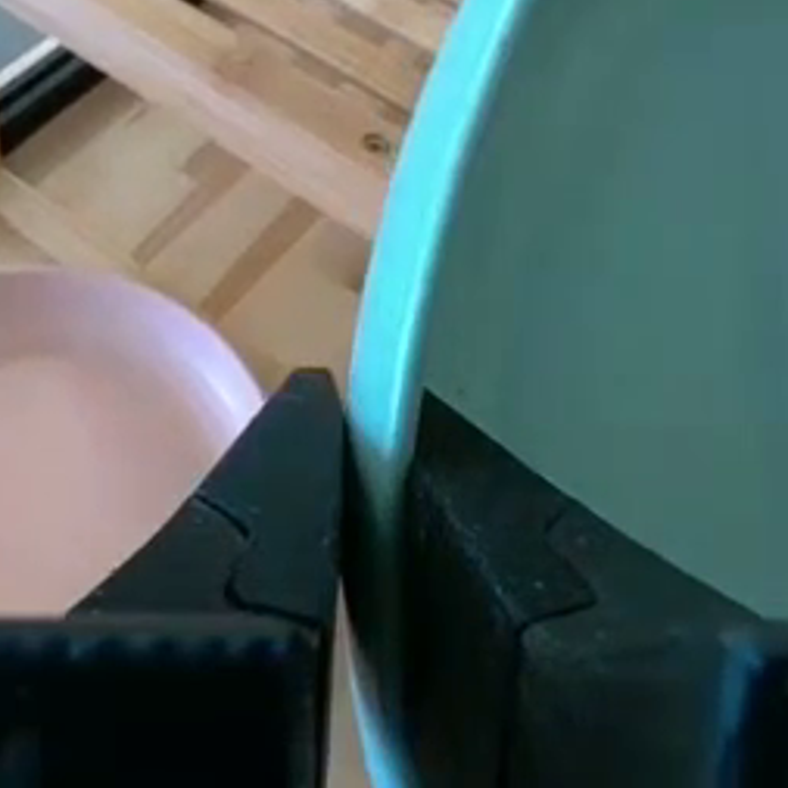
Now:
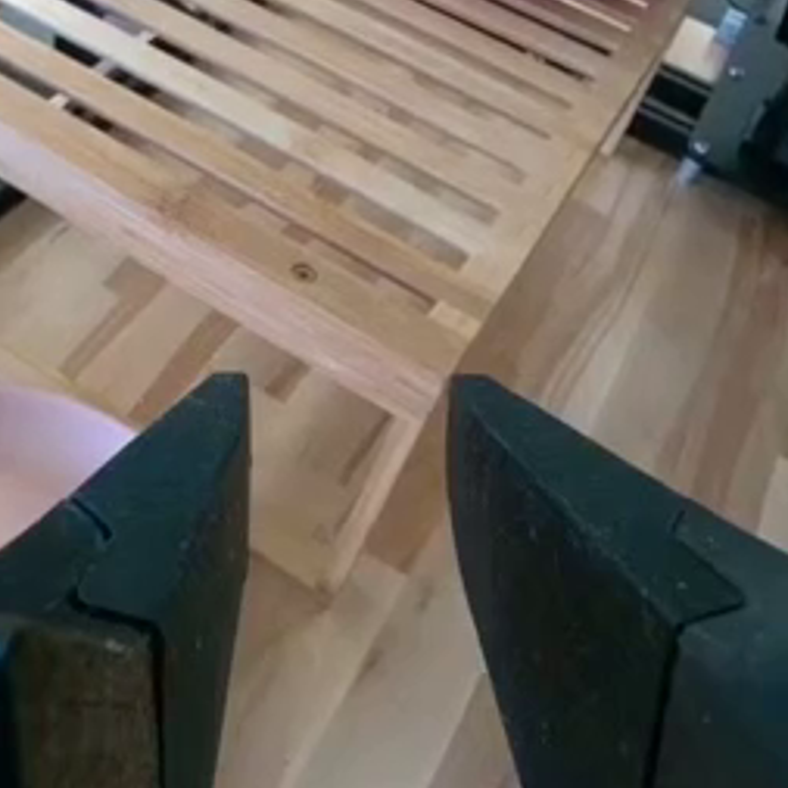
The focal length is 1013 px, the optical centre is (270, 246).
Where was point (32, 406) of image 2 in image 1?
[97, 296]
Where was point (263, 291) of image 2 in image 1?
[330, 164]
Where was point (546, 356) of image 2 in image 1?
hidden
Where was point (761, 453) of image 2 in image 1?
out of view
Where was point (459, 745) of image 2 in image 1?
hidden
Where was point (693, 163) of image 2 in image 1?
out of view
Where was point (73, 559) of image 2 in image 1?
on the gripper
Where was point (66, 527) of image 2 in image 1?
on the gripper
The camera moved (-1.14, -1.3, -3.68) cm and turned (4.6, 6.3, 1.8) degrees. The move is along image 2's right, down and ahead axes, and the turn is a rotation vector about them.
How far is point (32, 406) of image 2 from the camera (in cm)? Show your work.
In image 1: (97, 296)
Lens distortion: small
Without the rotation = (97, 296) rotated by (-4.6, -6.3, -1.8) degrees = (-19, 388)
Disparity in x = -19 − 32 = -51 px
Pixels from centre = -19 − 270 = -289 px
Depth = (focal length × move right − pixels from centre × move ahead) / disparity = (1013 × (-1.14) − (-289) × (-3.68)) / (-51) = (-1154.82 − 1063.52) / (-51) = -2218.34 / (-51) = 43.5 cm
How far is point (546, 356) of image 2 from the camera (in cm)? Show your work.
In image 1: hidden, so can't triangulate
Depth ≈ 54.2 cm
